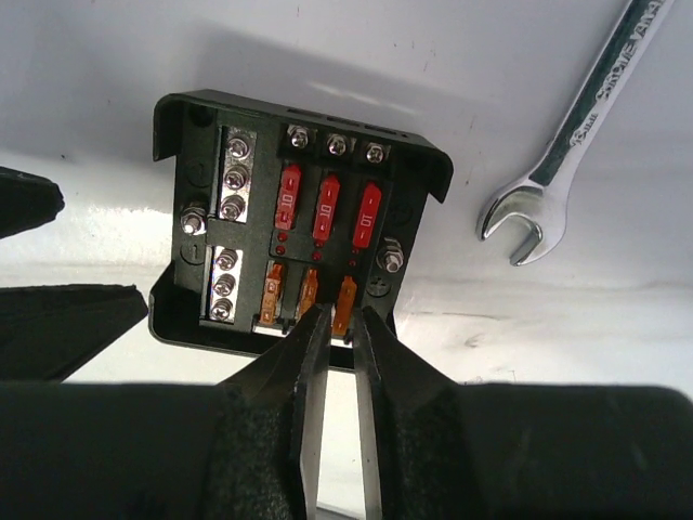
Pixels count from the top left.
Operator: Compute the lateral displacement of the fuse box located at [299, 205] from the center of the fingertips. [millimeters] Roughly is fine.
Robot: left by 10 millimeters
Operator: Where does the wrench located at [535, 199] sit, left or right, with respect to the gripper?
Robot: right
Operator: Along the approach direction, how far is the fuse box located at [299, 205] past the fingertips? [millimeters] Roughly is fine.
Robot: 20 millimeters
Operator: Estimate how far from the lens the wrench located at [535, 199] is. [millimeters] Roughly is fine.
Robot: 161 millimeters
